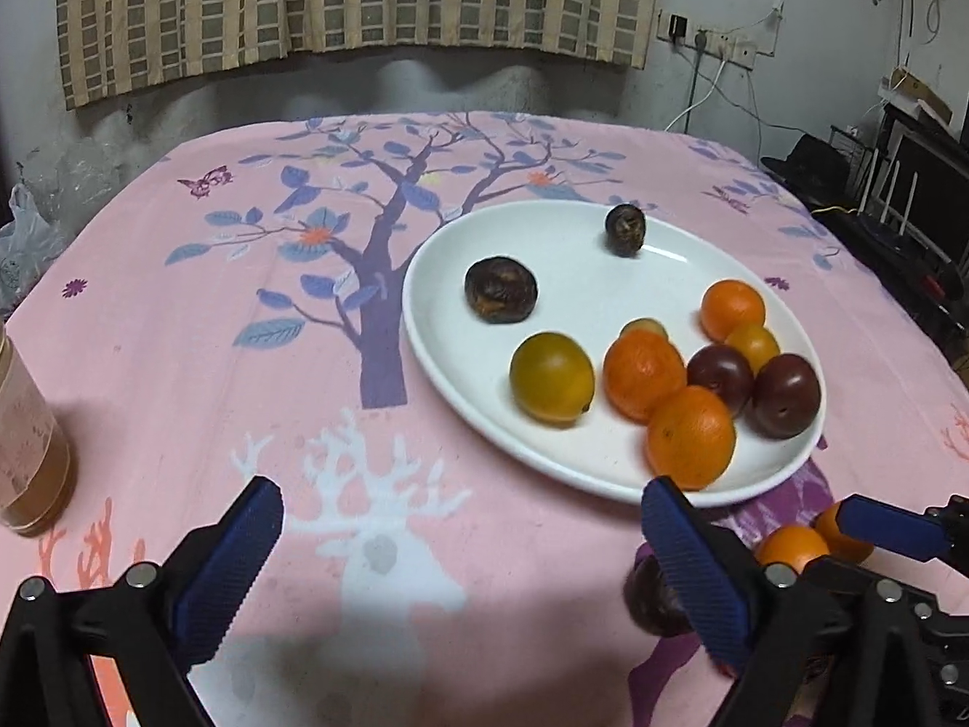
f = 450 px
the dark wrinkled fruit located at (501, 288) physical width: 0.041m
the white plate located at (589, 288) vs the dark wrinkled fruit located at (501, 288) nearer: the dark wrinkled fruit
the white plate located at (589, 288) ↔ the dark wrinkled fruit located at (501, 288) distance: 0.079m
